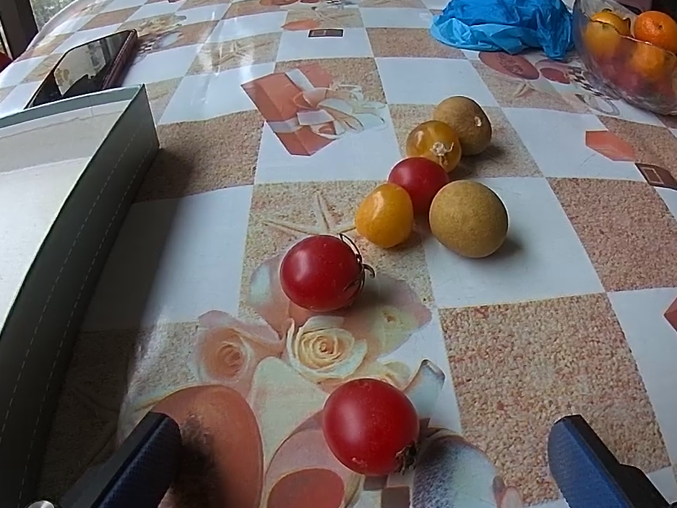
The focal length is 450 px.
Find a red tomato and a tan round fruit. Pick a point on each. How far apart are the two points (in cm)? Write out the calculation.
Red tomato: pixel (369, 420), depth ≈ 10.0 cm
Tan round fruit: pixel (466, 215), depth ≈ 14.1 cm
Difference across the image ≈ 6.3 cm
Depth difference = 14.1 - 10.0 = 4.1 cm
Straight-line distance = sqrt(difference across the image^2 + depth difference^2) = sqrt(6.3^2 + 4.1^2) = 7.5 cm
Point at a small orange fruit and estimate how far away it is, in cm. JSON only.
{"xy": [658, 29], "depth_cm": 23.3}
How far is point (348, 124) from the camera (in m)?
0.210
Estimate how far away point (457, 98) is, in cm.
18.4
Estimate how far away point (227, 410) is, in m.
0.120
